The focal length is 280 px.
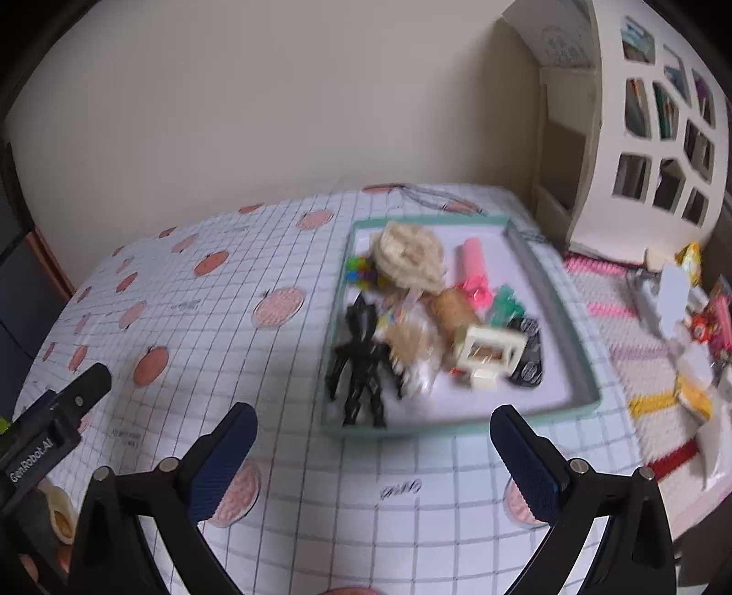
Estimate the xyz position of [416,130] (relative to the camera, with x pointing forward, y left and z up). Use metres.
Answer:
(0.475, -0.093, 0.396)

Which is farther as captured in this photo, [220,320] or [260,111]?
[260,111]

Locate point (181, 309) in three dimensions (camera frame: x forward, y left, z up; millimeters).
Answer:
(359, 289, 20)

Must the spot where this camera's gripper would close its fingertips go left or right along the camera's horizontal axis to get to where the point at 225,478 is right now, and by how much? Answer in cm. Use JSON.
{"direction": "left", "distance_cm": 5.0}

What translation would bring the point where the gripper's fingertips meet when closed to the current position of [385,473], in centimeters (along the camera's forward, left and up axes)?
(6.4, -1.0, -7.8)

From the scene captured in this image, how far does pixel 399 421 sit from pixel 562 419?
0.466ft

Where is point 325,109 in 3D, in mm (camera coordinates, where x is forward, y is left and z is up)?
(450, 93, 438)

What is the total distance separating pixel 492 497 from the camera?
167mm

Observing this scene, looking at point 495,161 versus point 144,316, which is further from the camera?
point 495,161

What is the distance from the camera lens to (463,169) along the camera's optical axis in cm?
52.5

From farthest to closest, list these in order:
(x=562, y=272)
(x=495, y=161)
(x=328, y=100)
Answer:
(x=495, y=161) → (x=328, y=100) → (x=562, y=272)

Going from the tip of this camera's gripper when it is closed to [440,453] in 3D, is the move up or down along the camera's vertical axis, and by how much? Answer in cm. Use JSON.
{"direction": "down", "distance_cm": 6.5}

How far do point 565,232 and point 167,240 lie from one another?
0.891 metres

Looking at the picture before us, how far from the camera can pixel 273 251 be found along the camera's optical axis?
42.0 centimetres

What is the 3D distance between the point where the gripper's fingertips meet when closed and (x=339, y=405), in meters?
0.110

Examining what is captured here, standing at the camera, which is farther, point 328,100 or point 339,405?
point 328,100

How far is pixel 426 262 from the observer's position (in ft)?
0.836

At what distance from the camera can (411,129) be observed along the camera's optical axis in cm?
47.6

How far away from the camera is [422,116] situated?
1.480ft

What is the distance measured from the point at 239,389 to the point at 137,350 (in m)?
0.228

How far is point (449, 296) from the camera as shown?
269mm

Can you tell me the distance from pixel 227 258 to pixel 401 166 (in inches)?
15.83

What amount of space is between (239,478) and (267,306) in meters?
0.208

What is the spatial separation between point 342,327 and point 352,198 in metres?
0.342

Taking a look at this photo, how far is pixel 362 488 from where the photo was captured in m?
0.186

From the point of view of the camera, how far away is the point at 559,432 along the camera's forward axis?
0.617 feet

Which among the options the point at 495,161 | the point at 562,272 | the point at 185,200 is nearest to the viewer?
the point at 562,272
